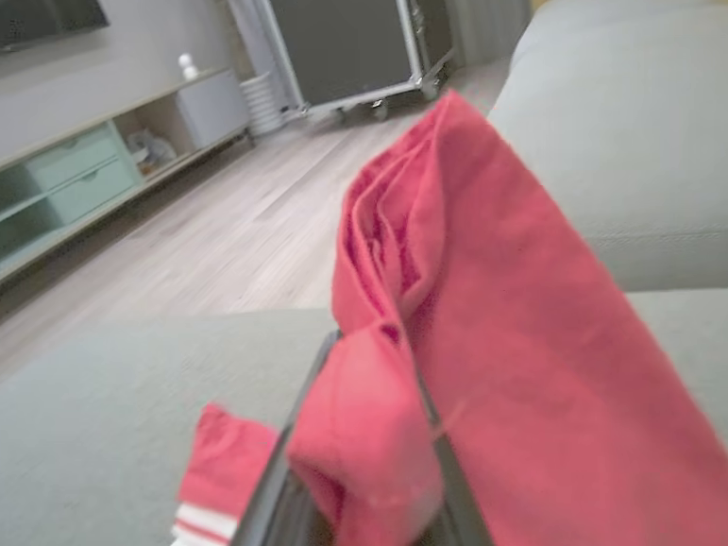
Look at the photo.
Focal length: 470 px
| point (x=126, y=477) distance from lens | 28.6 centimetres. |
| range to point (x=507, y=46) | 320.7 centimetres. |
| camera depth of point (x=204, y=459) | 23.0 centimetres. |
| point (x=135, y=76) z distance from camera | 267.7 centimetres. |
